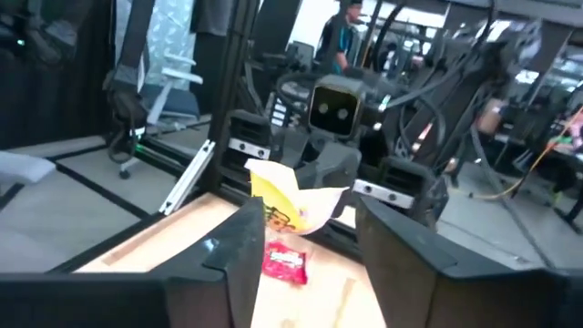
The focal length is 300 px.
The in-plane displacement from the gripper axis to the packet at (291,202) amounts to 0.010 metres to the left and 0.026 metres down.
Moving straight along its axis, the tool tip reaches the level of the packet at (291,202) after 0.055 metres.
